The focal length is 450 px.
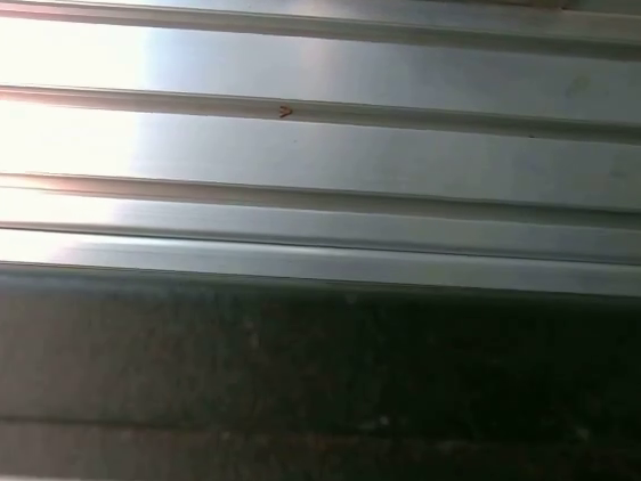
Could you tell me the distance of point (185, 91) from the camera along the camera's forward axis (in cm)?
20.6

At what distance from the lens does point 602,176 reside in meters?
0.21

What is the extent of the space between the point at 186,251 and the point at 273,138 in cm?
6.5

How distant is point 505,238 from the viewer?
20.8 centimetres

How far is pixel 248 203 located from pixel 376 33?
98 millimetres

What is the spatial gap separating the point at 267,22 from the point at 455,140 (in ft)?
0.33

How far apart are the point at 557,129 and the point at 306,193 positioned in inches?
4.71

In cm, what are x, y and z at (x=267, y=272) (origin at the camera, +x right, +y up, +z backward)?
(-2.4, -1.5, -20.3)

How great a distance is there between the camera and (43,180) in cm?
20.4

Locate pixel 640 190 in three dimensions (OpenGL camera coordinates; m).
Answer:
(0.148, 0.023, -0.211)

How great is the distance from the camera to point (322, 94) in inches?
8.18

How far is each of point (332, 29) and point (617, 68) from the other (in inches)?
5.27

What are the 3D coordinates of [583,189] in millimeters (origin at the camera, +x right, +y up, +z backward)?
(122, 23, -210)

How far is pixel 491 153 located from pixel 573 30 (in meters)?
0.07

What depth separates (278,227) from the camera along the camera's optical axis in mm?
207

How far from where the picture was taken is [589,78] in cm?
21.1

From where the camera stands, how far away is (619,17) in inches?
8.42

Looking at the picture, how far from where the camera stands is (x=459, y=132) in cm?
21.0
